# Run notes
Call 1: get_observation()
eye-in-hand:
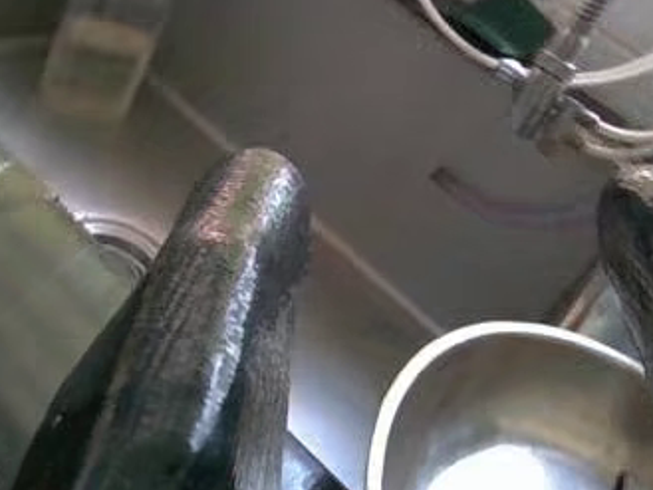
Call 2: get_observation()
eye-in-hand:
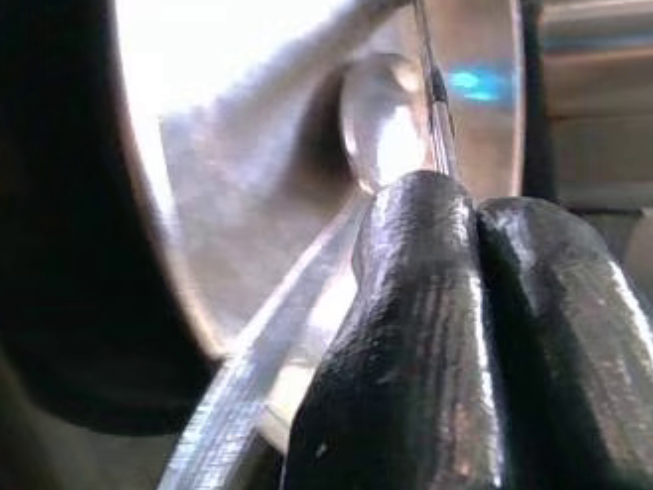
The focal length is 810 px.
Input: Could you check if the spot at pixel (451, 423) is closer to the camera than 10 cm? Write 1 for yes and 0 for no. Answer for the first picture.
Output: 0
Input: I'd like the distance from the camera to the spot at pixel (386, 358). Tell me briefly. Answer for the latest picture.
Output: About 6.2 cm.
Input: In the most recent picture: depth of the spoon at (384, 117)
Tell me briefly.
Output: Around 22.1 cm.
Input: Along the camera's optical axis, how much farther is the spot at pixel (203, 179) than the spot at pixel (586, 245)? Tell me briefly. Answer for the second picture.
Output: 9.6 cm more distance.
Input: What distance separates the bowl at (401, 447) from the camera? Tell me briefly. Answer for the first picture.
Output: Roughly 22.1 cm from the viewpoint.
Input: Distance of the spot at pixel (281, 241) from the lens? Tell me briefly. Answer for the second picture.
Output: Depth: 20.3 cm.
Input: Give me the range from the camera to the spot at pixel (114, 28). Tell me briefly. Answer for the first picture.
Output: Depth: 65.8 cm.
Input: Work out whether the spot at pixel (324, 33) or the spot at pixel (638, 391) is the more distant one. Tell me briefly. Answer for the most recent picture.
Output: It's the spot at pixel (324, 33).
